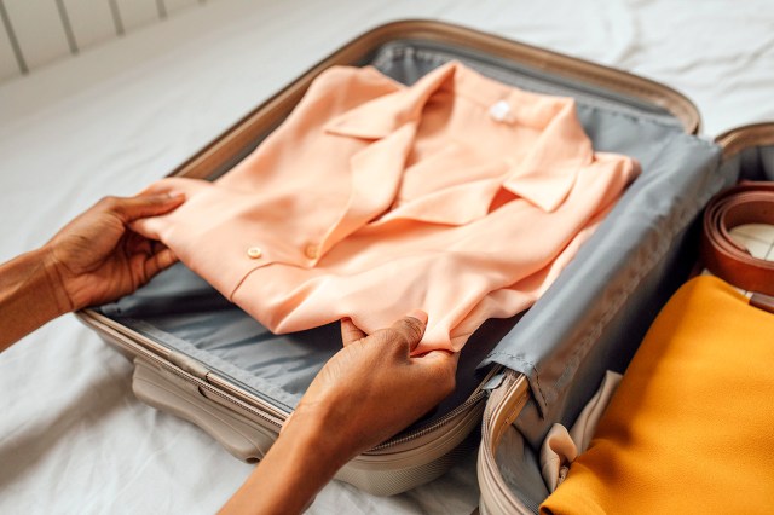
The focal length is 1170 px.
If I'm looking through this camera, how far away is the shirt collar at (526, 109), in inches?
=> approximately 41.1 in
